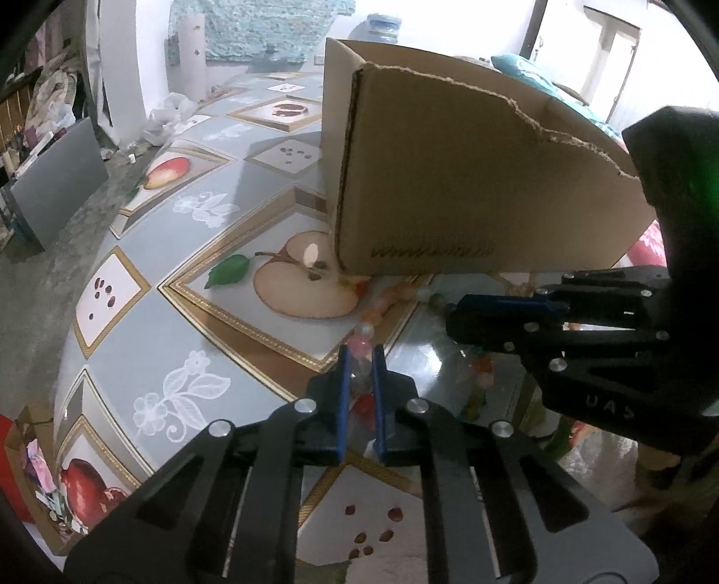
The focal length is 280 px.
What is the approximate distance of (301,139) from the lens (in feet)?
0.864

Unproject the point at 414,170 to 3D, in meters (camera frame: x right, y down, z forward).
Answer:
(0.022, -0.048, 0.106)

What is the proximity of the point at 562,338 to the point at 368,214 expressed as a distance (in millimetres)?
100

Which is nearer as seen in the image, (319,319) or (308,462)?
(308,462)

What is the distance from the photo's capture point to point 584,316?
0.337ft

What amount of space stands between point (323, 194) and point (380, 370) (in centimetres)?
15.5

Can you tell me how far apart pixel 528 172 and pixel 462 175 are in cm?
3.7

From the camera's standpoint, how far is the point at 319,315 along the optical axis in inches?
5.73

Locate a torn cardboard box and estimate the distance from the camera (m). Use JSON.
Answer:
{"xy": [472, 179], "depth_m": 0.111}

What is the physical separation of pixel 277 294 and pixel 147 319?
8.3 cm

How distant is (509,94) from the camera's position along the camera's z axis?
0.847 ft

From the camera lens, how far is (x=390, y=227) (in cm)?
13.2

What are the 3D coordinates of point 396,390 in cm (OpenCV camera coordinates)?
(1.2, 3.5, 8.7)

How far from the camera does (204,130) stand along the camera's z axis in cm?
26.5

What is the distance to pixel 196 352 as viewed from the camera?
4.77 inches

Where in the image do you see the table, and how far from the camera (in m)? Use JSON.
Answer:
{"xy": [215, 314], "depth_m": 0.136}

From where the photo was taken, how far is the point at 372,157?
99 millimetres

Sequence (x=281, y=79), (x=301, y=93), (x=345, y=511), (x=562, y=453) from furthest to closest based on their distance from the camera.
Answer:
(x=281, y=79)
(x=301, y=93)
(x=562, y=453)
(x=345, y=511)

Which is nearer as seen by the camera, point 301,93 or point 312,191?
point 312,191
